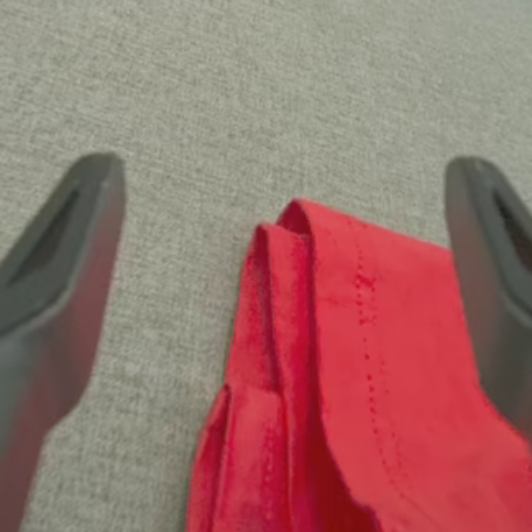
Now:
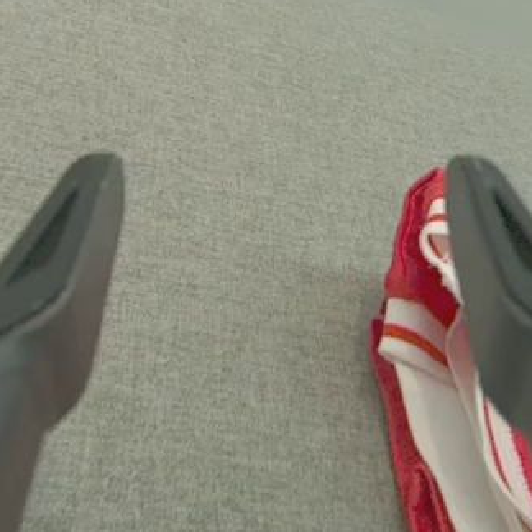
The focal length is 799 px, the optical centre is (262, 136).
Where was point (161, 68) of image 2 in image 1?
[302, 60]
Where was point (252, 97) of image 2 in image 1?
[395, 101]
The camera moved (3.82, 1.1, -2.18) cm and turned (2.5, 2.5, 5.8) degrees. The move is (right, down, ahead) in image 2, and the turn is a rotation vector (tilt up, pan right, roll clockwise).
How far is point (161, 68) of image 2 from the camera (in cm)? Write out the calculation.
In image 1: (302, 60)
Lens distortion: small
Corrected for the turn = (302, 60) rotated by (-2.5, -2.5, -5.8) degrees = (261, 93)
Disparity in x = 261 − 161 = 100 px
Pixels from centre = 261 − 262 = -1 px
Depth = (focal length × move right − pixels from centre × move ahead) / disparity = (799 × 3.82 − (-1) × (-2.18)) / 100 = (3052.18 − 2.18) / 100 = 3050 / 100 = 30.5 cm
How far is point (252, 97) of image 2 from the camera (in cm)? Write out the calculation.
In image 1: (395, 101)
Lens distortion: small
Corrected for the turn = (395, 101) rotated by (-2.5, -2.5, -5.8) degrees = (357, 125)
Disparity in x = 357 − 252 = 105 px
Pixels from centre = 357 − 262 = 95 px
Depth = (focal length × move right − pixels from centre × move ahead) / disparity = (799 × 3.82 − 95 × (-2.18)) / 105 = (3052.18 − (-207.1)) / 105 = 3259.28 / 105 = 31.0 cm
